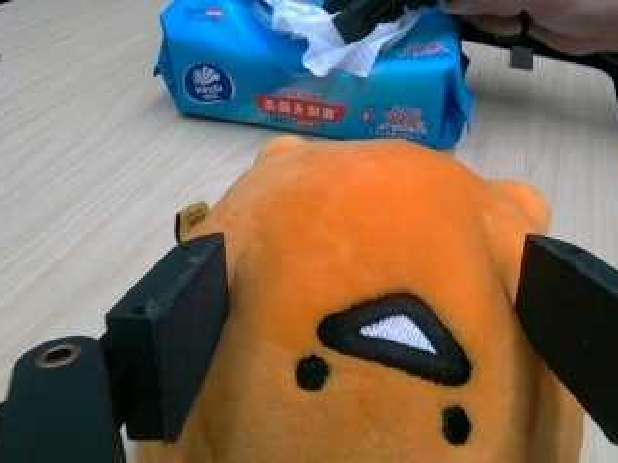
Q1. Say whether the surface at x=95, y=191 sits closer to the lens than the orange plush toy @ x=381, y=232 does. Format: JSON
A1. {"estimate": false}

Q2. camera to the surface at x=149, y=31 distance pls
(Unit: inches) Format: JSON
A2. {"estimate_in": 16.2}

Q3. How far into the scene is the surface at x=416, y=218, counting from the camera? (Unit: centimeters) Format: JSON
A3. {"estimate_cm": 8.7}

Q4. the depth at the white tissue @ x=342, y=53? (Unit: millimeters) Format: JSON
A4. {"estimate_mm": 246}

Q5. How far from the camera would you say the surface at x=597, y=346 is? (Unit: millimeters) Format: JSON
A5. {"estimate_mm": 66}

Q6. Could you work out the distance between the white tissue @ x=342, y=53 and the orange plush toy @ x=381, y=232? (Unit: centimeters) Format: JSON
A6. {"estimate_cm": 19.2}

